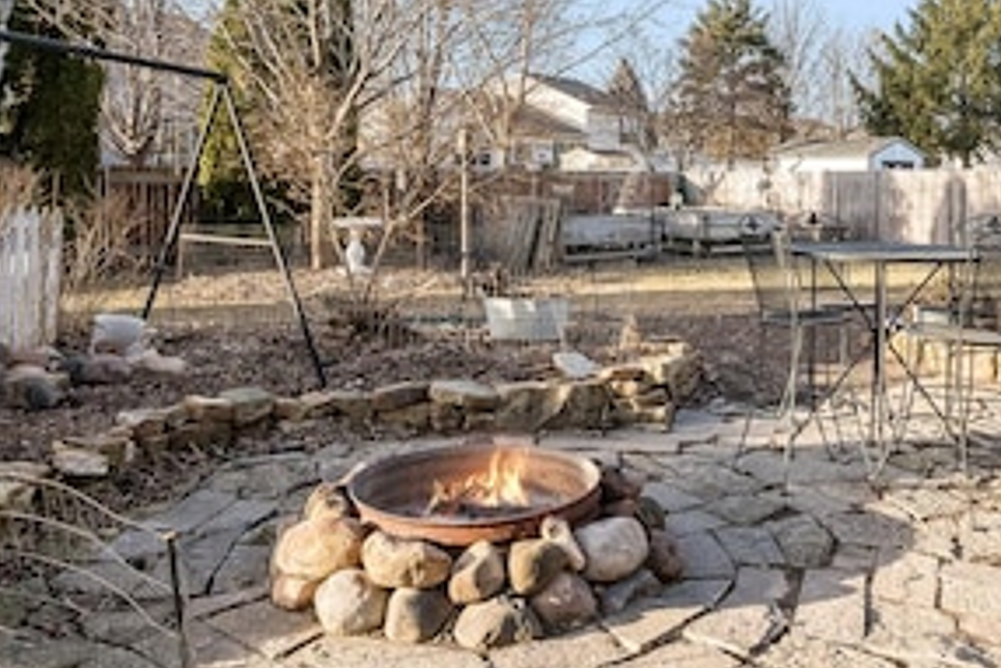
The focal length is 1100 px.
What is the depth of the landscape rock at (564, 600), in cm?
302.5
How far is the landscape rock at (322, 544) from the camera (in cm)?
318.8
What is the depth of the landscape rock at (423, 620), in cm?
296.5
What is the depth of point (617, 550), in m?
3.215
